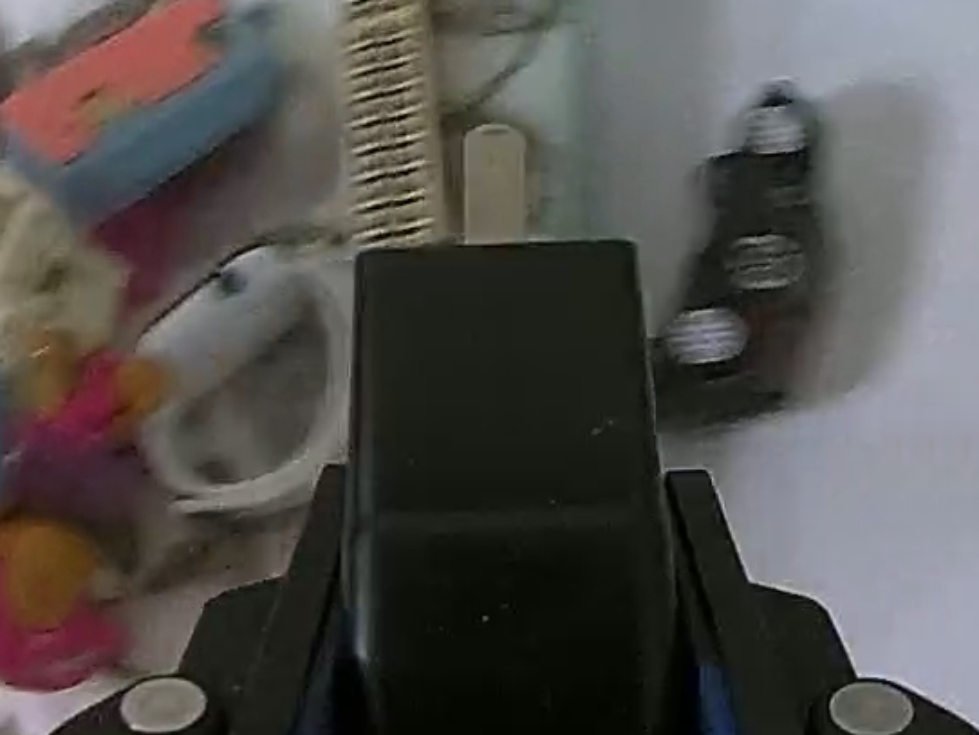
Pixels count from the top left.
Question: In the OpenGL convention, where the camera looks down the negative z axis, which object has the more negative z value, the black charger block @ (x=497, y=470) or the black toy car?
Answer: the black toy car

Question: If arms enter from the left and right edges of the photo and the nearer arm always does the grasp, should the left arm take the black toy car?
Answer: no

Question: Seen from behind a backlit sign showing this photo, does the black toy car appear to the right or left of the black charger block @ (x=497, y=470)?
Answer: left

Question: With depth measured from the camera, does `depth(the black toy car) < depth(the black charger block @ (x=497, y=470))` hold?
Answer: no

